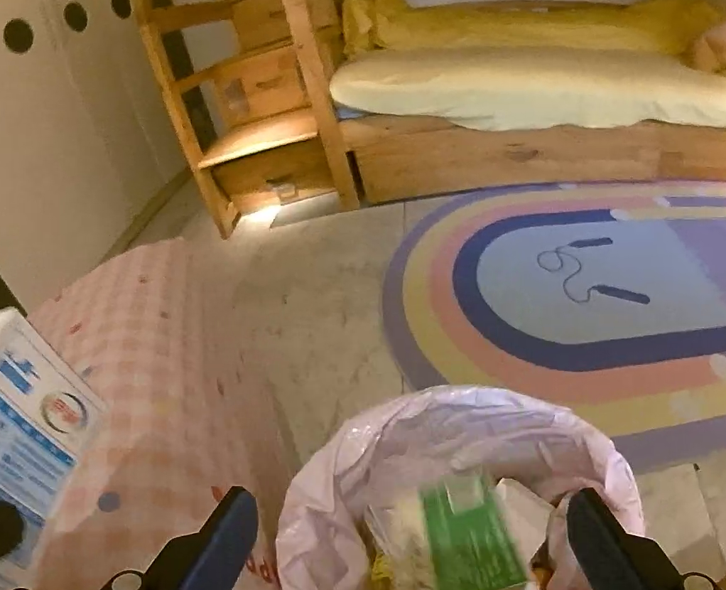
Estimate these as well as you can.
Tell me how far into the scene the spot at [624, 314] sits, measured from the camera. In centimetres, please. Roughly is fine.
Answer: I'd estimate 75 centimetres.
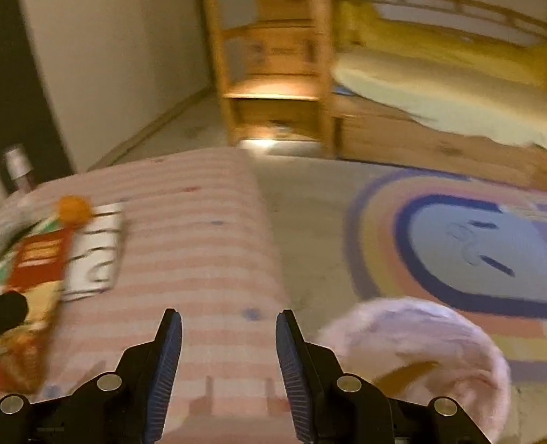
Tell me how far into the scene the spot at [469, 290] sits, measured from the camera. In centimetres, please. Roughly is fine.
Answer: I'd estimate 78 centimetres.
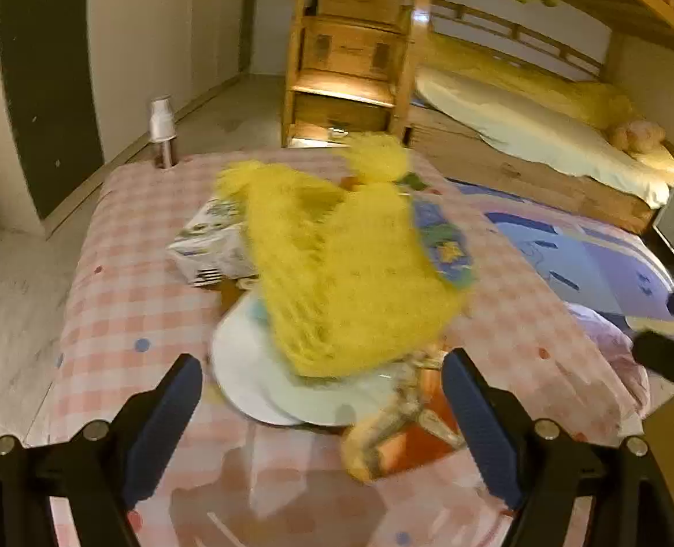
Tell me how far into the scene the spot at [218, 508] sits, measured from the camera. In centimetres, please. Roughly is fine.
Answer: I'd estimate 15 centimetres.
